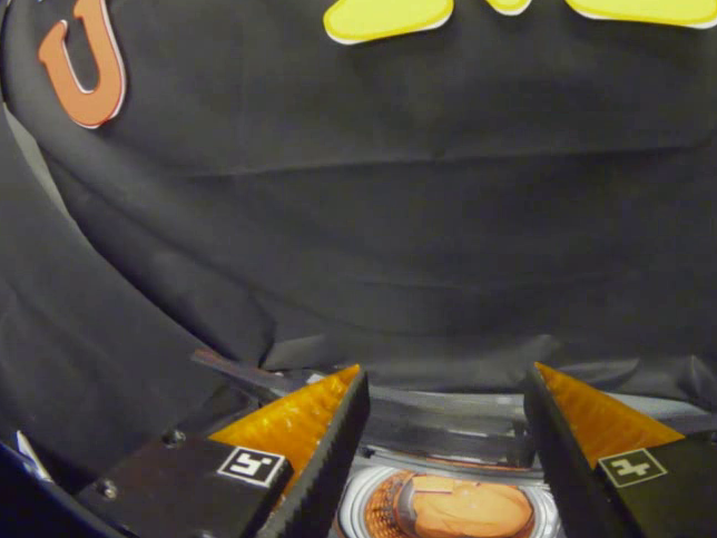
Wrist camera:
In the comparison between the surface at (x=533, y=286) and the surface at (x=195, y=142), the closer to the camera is the surface at (x=195, y=142).
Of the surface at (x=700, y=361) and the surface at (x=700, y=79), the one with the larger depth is the surface at (x=700, y=361).
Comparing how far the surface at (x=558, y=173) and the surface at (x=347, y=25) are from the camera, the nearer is the surface at (x=347, y=25).
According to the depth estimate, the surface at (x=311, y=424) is 11.0 cm from the camera.
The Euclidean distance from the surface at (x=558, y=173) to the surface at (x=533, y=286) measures 29.0 cm.
